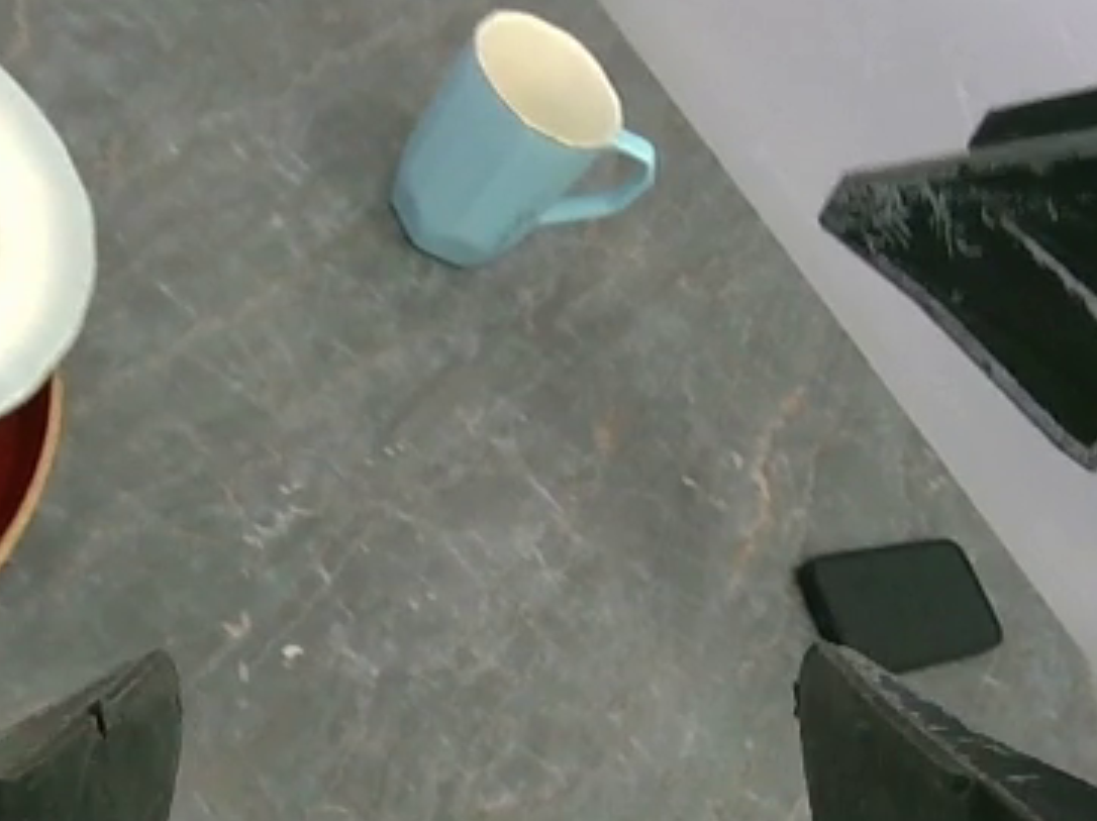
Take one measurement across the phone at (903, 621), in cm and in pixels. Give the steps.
Physical size ≈ 7.5 cm
Opposite edges: (888, 545), (912, 667)
Size in pixels = √((912 − 888)² + (667 − 545)²) = 124 px
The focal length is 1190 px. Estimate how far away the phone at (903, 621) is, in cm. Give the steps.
Distance from the camera = focal length × physical size ÷ size in pixels = 1190 × 7.5 ÷ 124 = 72.0 cm
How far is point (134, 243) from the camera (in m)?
0.532
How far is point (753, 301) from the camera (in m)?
0.771
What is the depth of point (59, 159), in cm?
45.2
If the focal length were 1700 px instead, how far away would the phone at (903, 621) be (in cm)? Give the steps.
Distance from the camera = focal length × physical size ÷ size in pixels = 1700 × 7.5 ÷ 124 = 102.8 cm
